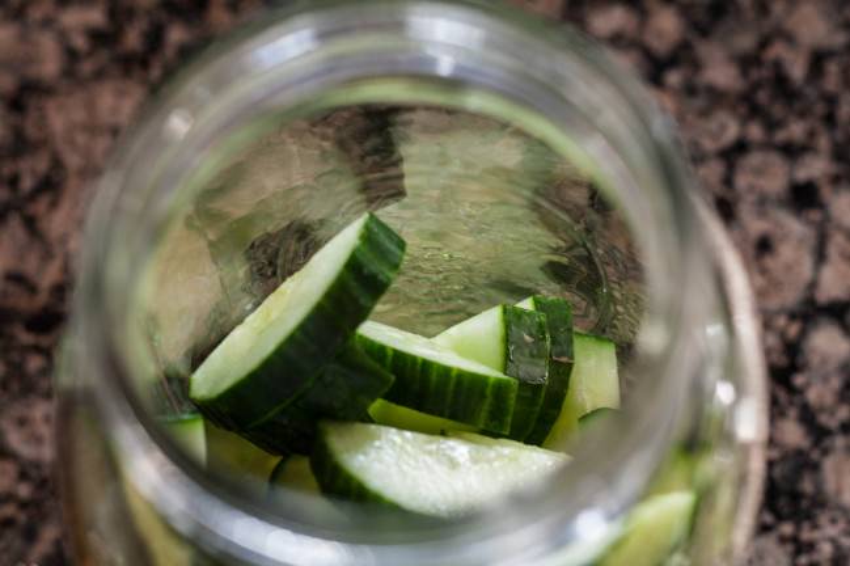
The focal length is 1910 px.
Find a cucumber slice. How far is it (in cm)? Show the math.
Pixel: (423, 467)
Edges: (311, 461), (565, 461)
Span in pixels = 565 − 311 = 254 px
Physical span ≈ 4.0 cm
Distance from the camera = focal length × physical span / span in pixels = 1910 × 4.0 / 254 = 30.1 cm
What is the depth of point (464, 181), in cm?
33.0
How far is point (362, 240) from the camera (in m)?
0.309
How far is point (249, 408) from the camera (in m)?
0.307
